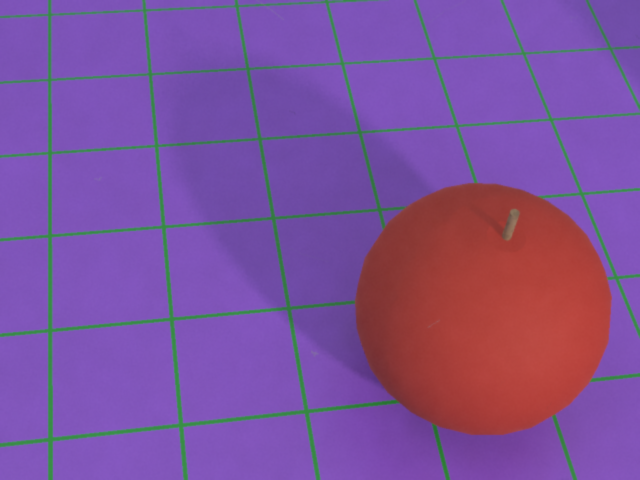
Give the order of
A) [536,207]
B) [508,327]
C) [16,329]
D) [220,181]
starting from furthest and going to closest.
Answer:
[220,181] → [16,329] → [536,207] → [508,327]

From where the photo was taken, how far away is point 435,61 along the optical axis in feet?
1.362

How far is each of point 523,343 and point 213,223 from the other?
0.434ft

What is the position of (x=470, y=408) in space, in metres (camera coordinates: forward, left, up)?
(0.273, -0.041, -0.045)

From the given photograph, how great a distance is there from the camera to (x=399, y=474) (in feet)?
0.991

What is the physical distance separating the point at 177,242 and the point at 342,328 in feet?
0.214

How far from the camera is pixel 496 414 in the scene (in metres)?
0.274

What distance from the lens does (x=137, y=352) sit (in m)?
0.321

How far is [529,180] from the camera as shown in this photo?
1.242 ft

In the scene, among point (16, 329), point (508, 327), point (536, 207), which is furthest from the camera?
point (16, 329)

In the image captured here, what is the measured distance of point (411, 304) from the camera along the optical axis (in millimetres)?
271

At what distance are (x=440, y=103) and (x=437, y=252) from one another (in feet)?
0.463

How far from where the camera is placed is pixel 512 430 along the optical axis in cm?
28.6

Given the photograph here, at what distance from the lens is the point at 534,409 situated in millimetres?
275

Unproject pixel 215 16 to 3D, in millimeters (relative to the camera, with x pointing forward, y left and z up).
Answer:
(422, 43, 93)

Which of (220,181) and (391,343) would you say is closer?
(391,343)

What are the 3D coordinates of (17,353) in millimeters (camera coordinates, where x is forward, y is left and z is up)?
(317, 95, -36)

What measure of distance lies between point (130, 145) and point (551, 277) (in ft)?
0.573

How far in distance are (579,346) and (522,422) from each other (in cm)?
2.7

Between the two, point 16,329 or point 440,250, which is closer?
point 440,250

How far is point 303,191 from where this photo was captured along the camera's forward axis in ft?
1.204

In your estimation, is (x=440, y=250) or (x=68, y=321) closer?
(x=440, y=250)

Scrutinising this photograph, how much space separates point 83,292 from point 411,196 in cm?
12.1
